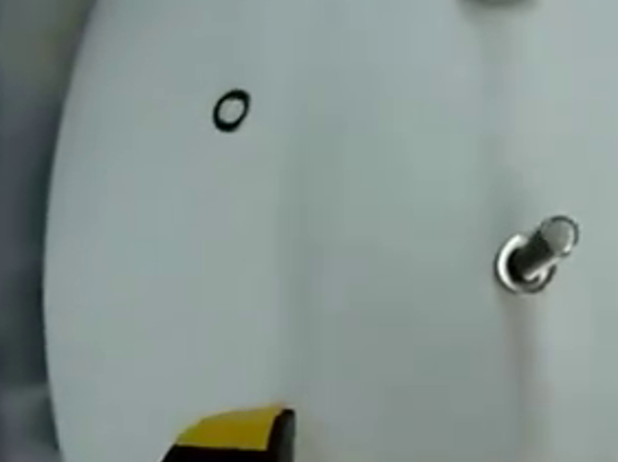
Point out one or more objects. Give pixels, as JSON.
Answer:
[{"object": "small bolt", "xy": [533, 254]}]

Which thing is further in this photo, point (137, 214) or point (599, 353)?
point (137, 214)

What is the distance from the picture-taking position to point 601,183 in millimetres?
139

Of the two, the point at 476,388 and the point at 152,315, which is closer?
the point at 476,388

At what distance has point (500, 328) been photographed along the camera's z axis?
5.56 inches

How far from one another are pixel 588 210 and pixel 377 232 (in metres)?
0.075

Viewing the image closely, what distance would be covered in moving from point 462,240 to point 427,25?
90 mm

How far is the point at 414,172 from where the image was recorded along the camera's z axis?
16.1 cm

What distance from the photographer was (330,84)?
17.9 centimetres

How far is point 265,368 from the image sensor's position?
0.539 ft

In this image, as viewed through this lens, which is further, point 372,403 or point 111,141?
point 111,141

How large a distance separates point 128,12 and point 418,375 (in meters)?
0.236

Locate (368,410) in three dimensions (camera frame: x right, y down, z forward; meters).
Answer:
(0.017, 0.061, 0.150)

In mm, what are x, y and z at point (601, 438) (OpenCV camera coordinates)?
(92, 73, 122)

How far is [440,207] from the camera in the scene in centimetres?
15.5

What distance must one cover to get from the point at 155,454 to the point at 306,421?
73 mm

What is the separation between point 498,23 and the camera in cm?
16.3

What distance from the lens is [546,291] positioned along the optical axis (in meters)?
0.138
